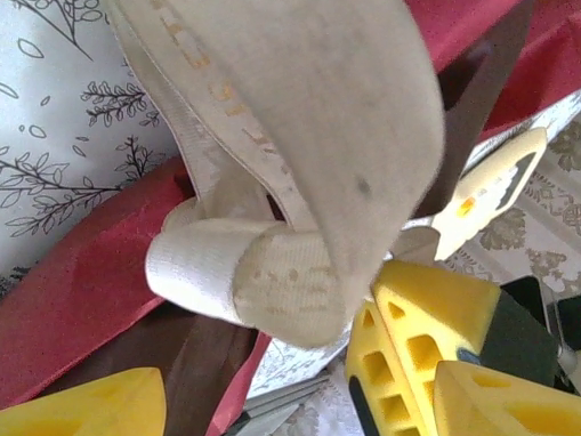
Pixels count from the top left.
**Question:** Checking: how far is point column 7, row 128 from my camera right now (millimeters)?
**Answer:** 114 millimeters

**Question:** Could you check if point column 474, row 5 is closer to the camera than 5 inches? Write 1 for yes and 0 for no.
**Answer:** 1

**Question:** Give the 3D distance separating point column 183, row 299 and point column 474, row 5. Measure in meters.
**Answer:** 0.088 meters

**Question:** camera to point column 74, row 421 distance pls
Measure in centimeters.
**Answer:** 7.1 centimeters

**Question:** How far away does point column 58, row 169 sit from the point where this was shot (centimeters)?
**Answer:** 13.3 centimeters

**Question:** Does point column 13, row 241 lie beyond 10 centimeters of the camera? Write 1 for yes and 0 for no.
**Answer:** 1

